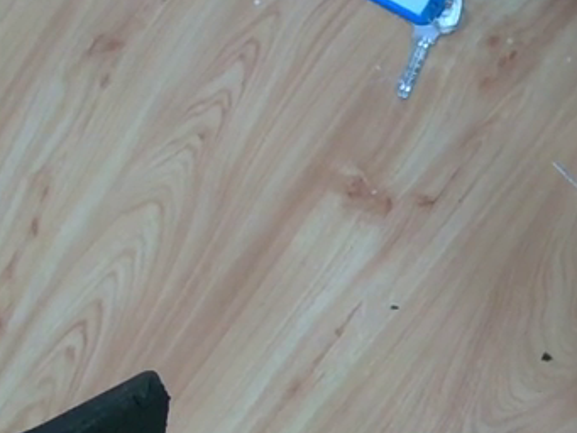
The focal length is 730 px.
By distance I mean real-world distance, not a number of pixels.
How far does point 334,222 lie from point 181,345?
110 mm

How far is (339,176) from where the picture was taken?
361 mm

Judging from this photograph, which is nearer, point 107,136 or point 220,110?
point 220,110

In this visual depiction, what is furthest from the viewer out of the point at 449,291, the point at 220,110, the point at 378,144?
the point at 220,110

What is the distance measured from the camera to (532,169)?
1.039 feet

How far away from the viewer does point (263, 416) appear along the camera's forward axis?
37.1 cm

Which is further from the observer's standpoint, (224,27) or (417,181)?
(224,27)

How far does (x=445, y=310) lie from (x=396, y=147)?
0.263 ft

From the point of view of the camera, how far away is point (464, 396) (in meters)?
0.32

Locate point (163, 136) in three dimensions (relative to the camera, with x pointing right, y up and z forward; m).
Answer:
(-0.066, 0.042, 0.413)

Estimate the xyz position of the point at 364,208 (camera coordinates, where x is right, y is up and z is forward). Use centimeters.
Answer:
(3.8, 0.3, 35.3)

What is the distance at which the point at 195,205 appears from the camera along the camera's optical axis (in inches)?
15.71

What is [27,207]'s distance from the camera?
0.46 metres

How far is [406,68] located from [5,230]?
0.26 m

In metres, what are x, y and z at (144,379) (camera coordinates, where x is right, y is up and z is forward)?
(-0.027, -0.031, 0.140)

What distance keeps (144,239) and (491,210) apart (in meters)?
0.19

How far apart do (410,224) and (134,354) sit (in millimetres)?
174

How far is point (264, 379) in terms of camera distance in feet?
1.22

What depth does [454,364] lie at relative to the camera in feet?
1.07

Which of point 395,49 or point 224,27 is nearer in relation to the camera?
point 395,49

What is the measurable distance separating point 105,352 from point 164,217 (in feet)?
0.28

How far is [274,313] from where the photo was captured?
372 mm

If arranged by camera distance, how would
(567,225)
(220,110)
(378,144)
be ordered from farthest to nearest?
(220,110) > (378,144) > (567,225)
